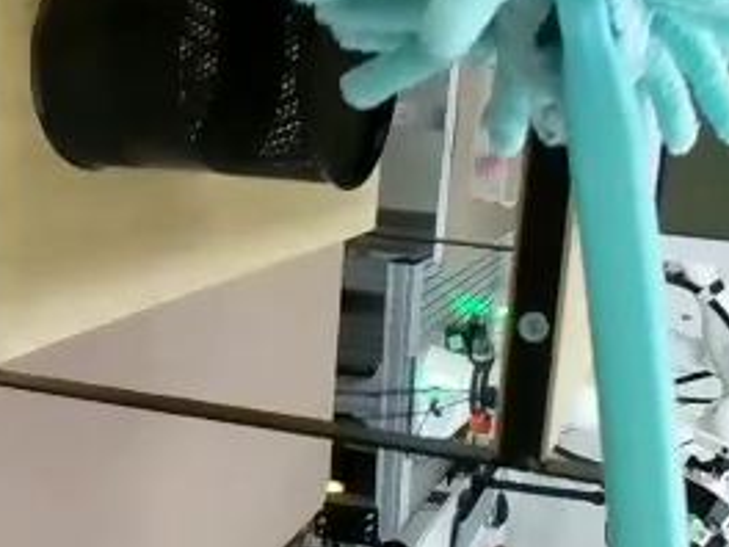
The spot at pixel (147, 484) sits 0.75 m from the camera.
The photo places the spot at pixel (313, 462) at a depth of 1.09 m.
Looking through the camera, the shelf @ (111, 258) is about 0.37 m away.
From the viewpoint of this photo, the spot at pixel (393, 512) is 2.11 m away.
